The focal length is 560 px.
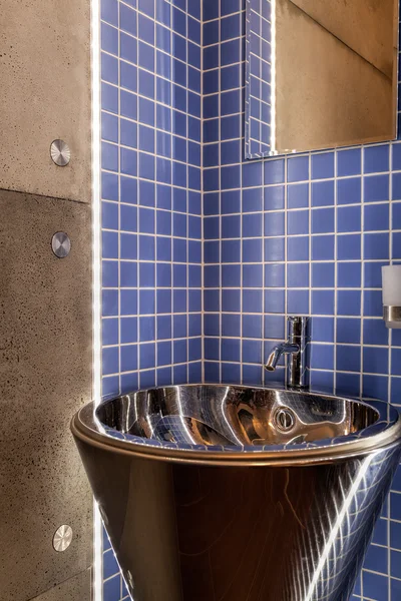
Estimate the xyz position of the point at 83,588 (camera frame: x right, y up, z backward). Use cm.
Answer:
(-26, -65, -127)

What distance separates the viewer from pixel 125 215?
4.57 feet

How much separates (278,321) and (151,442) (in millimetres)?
724

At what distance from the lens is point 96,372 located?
132 centimetres

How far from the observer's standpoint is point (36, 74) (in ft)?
3.79

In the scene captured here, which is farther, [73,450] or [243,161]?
[243,161]

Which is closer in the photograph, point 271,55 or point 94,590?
point 94,590

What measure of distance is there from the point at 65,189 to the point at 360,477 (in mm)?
829

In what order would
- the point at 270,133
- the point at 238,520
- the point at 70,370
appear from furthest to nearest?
the point at 270,133 → the point at 70,370 → the point at 238,520

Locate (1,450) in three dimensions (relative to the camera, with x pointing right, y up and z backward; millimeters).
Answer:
(-386, -290, -1091)

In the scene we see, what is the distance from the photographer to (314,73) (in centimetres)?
145

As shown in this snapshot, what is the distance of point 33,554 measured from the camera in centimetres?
115

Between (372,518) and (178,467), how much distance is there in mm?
401

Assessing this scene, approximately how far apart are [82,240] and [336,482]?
0.76 metres

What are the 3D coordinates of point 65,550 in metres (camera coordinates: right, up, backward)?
(-0.29, -0.54, -1.23)

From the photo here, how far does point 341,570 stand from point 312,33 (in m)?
1.26

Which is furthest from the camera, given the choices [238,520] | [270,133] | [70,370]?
[270,133]

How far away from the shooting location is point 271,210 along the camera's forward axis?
153cm

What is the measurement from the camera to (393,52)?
1330 millimetres

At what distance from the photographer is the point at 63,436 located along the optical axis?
1.23 m

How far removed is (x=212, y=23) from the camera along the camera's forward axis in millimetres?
1637

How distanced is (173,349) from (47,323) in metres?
0.46
